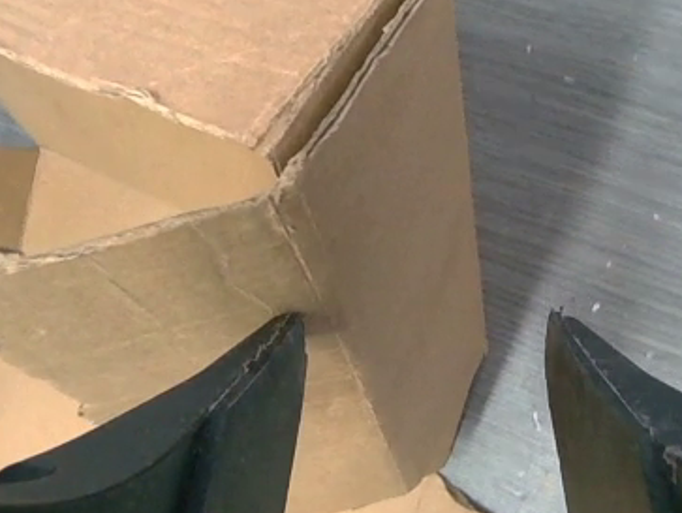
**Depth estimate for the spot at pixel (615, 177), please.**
0.273 m

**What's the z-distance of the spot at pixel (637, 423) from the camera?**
0.085 m

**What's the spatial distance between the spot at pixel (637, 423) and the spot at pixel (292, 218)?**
0.062 m

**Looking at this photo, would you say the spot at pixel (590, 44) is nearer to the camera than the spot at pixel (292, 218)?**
Nope

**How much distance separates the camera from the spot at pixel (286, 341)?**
0.133 m

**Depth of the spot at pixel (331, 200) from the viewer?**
0.128 m

